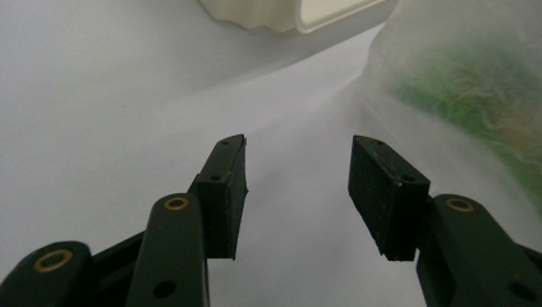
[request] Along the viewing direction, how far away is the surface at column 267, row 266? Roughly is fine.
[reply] 13 centimetres
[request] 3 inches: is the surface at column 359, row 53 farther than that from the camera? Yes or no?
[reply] yes
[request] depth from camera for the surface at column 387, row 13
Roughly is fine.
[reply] 23 centimetres
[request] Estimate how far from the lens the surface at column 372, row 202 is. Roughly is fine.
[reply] 9 centimetres
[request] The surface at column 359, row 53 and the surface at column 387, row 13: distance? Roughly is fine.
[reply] 6 centimetres
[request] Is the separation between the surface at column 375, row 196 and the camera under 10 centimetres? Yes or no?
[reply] yes
